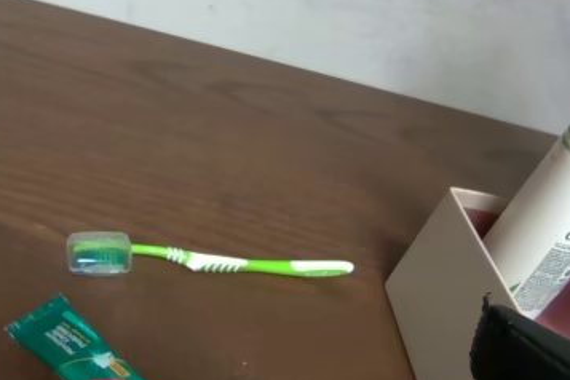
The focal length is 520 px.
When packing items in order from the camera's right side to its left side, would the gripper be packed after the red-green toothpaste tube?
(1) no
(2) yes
(1) no
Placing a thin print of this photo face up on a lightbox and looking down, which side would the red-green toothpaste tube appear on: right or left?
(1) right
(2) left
(2) left
